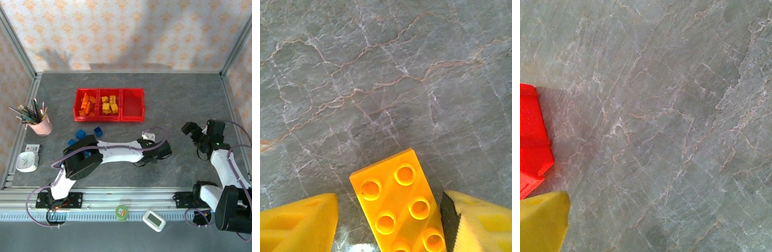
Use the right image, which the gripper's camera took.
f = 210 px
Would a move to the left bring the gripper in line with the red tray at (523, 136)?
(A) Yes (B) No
A
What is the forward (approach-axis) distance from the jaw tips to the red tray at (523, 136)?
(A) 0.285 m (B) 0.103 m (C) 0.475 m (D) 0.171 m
D
